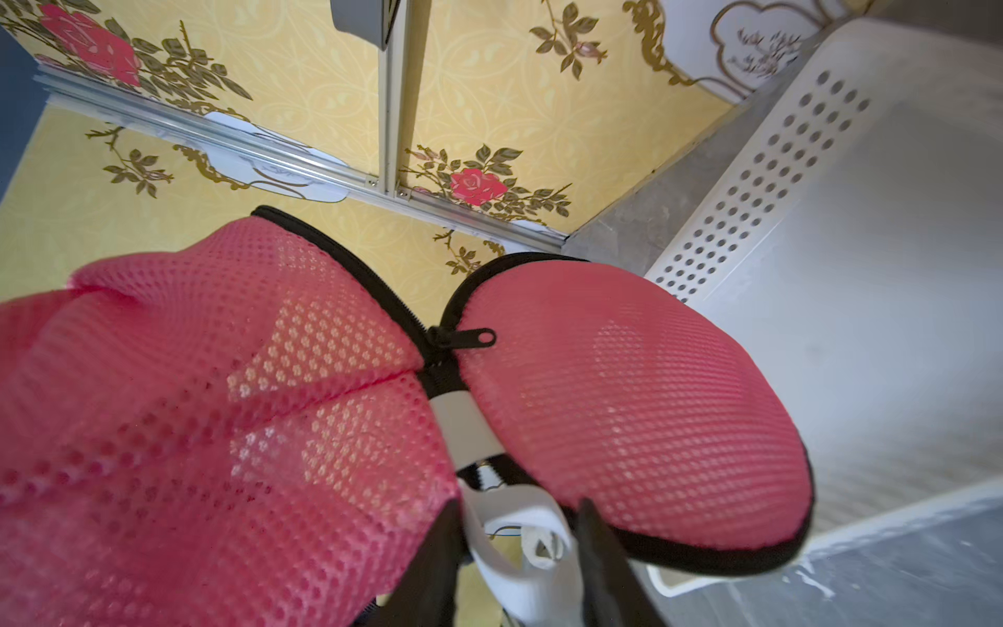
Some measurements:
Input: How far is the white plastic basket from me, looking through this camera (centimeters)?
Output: Somewhere near 27.6 cm.
